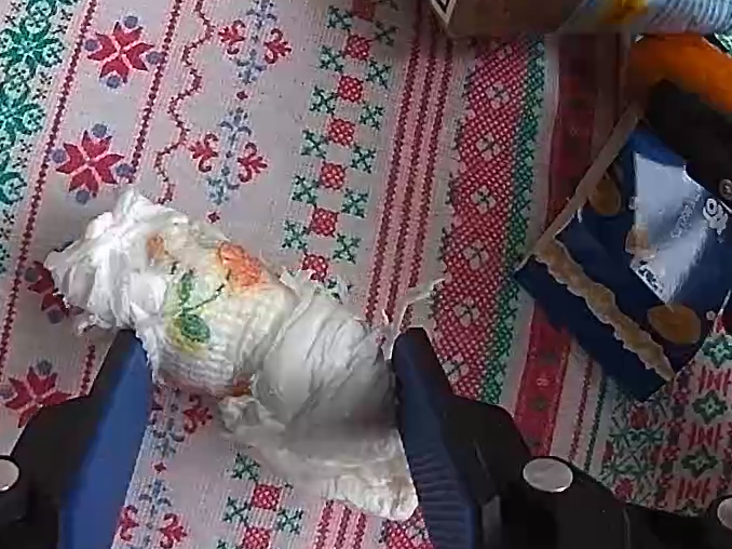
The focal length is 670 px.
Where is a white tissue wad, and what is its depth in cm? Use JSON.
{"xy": [299, 375], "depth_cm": 11.2}
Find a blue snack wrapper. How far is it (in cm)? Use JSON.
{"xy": [636, 268], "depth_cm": 15.3}
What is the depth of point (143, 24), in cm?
16.2
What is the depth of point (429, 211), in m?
0.166
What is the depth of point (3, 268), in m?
0.148
